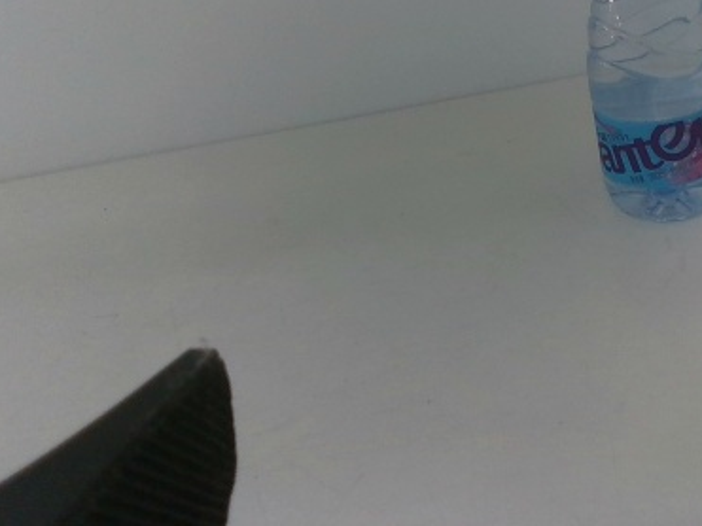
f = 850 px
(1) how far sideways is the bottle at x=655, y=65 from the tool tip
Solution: right 8.9 cm
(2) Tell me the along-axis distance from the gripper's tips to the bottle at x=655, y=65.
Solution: 29.0 cm
